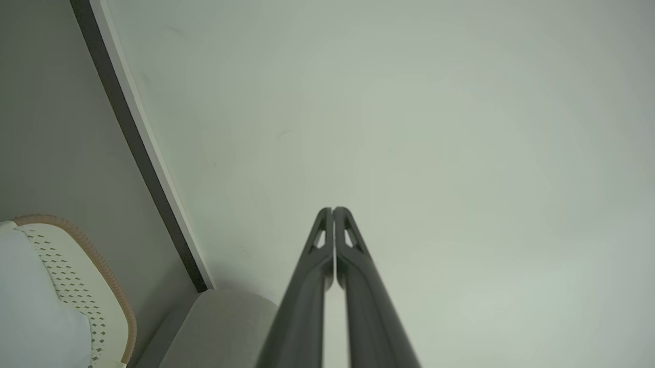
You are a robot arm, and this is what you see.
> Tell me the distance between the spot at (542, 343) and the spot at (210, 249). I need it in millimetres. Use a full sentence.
The segment joining the spot at (542, 343) and the spot at (210, 249) has a length of 1318 millimetres.
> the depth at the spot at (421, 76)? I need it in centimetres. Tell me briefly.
The depth of the spot at (421, 76) is 49.1 centimetres.
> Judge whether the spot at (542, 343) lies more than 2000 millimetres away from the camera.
No.
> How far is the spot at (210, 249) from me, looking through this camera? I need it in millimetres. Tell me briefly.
The spot at (210, 249) sits 755 millimetres from the camera.
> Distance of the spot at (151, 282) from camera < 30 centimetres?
No.
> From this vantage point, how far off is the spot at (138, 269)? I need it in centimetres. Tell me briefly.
The depth of the spot at (138, 269) is 61.2 centimetres.
